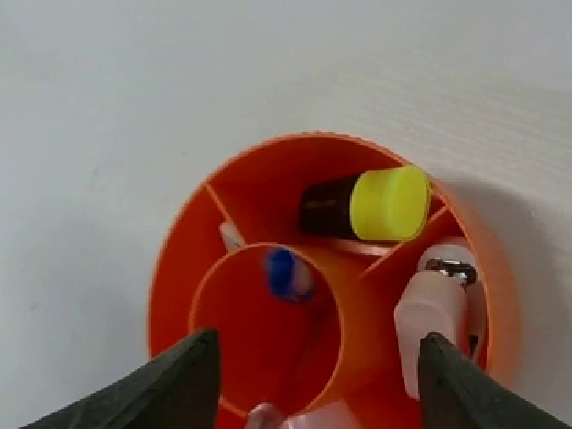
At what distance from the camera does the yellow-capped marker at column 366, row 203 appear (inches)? 8.6 inches, roughly.
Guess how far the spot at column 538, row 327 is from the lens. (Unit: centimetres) Roughly 27.4 centimetres.
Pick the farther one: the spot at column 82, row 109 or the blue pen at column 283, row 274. I think the spot at column 82, row 109.
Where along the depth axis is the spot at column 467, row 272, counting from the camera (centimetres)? Roughly 20.8 centimetres from the viewpoint.
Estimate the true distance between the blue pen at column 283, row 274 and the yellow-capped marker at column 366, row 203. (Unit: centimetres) I get 3.9 centimetres.
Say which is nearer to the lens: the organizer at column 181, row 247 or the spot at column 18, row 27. The closer one is the organizer at column 181, row 247.
